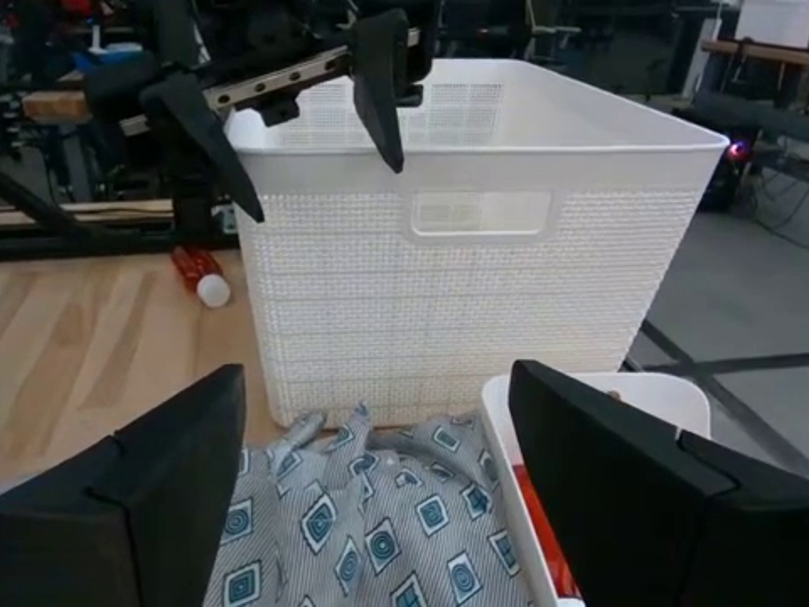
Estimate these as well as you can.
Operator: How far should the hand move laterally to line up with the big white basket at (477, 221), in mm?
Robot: I need to move sideways to line up with the big white basket at (477, 221), and the move is 69 millimetres right.
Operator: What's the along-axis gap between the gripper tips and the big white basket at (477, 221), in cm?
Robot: Projected onto the approach axis, the distance from the fingertips to the big white basket at (477, 221) comes to 22.1 centimetres.
